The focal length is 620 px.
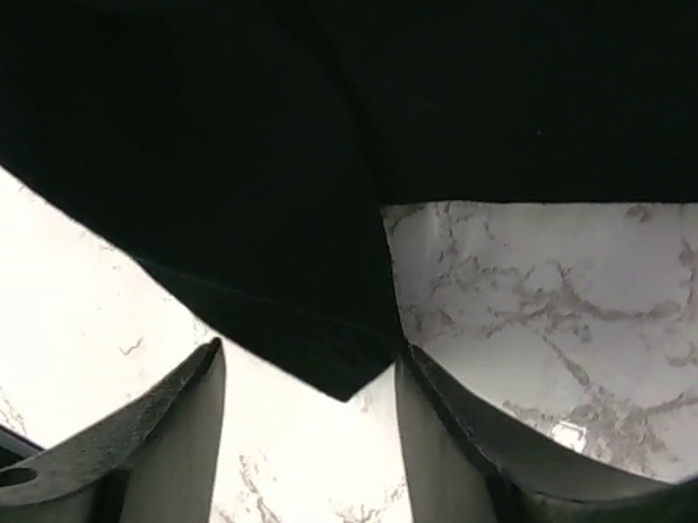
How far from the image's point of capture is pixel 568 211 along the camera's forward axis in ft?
0.404

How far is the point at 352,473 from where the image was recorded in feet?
0.592

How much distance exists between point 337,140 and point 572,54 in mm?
45

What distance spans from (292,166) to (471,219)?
0.129 ft

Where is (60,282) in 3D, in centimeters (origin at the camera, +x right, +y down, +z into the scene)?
(-9.6, 0.7, 19.9)

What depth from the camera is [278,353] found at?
0.165 m

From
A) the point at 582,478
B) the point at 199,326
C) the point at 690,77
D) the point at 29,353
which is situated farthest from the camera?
the point at 29,353

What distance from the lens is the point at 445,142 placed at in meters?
0.120

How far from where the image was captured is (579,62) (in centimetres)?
10.6

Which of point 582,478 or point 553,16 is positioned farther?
point 553,16

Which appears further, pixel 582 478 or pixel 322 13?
pixel 322 13

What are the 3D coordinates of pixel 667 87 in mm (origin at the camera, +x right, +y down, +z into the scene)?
(52, -28, 103)

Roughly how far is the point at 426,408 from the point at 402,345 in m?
0.036

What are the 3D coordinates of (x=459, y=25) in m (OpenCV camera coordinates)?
(0.019, -0.041, 0.109)

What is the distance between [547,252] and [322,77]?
5.8 cm

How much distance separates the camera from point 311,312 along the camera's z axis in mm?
135

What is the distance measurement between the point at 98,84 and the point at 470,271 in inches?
3.51

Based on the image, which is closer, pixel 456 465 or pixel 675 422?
pixel 456 465

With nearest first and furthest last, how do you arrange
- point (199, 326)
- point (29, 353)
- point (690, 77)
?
point (690, 77), point (199, 326), point (29, 353)

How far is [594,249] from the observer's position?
0.407 ft

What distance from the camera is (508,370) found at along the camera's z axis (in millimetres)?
144

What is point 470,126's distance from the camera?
11.7 centimetres

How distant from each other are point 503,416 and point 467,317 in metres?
0.045
